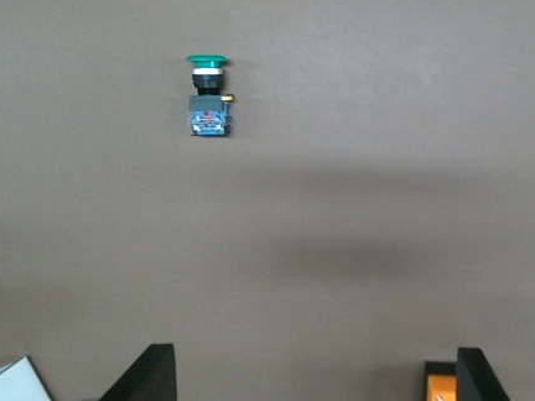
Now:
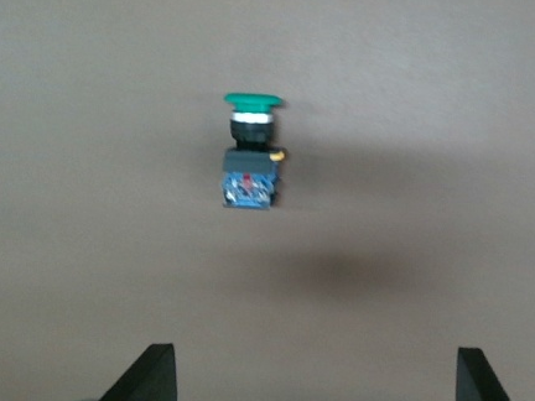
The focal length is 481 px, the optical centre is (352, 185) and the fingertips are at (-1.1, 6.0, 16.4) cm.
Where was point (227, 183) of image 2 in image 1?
[193, 119]
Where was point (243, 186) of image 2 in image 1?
[204, 120]
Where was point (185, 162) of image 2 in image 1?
[162, 109]
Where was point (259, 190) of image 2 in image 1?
[215, 122]
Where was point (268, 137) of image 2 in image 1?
[219, 85]
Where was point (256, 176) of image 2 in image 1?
[213, 112]
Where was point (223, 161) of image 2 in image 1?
[189, 103]
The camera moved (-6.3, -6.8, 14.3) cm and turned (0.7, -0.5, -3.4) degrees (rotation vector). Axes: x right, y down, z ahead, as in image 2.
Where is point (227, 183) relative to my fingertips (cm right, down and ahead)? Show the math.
In image 1: (193, 119)
Lens distortion: small
Corrected for the turn = (193, 119) rotated by (-0.7, 0.5, 3.4) degrees = (202, 116)
Parallax in y = 116 − 183 = -67 px
Pixels from centre = 116 − 185 = -69 px
Depth = (focal length × move down − pixels from centre × move ahead) ÷ parallax = (481 × (-6.8) − (-69) × 14.3) ÷ (-67) = (-3270.8 − (-986.7)) ÷ (-67) = -2284.1 ÷ (-67) = 34.1 cm
Right of the camera = (x − centre x) × depth ÷ focal length = (227 − 352) × 34.1 ÷ 481 = -8.9 cm
Down from the camera = (y − centre y) × depth ÷ focal length = (183 − 185) × 34.1 ÷ 481 = -0.1 cm
Offset = (right, down, depth) − fingertips = (-8.9, -0.1, 34.1) − (-1.1, 6.0, 16.4) = (-7.8, -6.1, 17.7) cm
Would the fingertips close on that exact spot? no
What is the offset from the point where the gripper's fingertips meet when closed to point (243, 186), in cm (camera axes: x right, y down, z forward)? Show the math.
In image 1: (204, 120)
Lens distortion: small
Corrected for the turn = (204, 120) rotated by (-0.7, 0.5, 3.4) degrees = (213, 118)
Parallax in y = 118 − 186 = -68 px
Pixels from centre = 118 − 185 = -67 px
Depth = (focal length × move down − pixels from centre × move ahead) ÷ parallax = (481 × (-6.8) − (-67) × 14.3) ÷ (-68) = (-3270.8 − (-958.1)) ÷ (-68) = -2312.7 ÷ (-68) = 34.0 cm
Right of the camera = (x − centre x) × depth ÷ focal length = (243 − 352) × 34.0 ÷ 481 = -7.7 cm
Down from the camera = (y − centre y) × depth ÷ focal length = (186 − 185) × 34.0 ÷ 481 = 0.1 cm
Offset = (right, down, depth) − fingertips = (-7.7, 0.1, 34.0) − (-1.1, 6.0, 16.4) = (-6.6, -5.9, 17.6) cm
Would the fingertips close on that exact spot? no
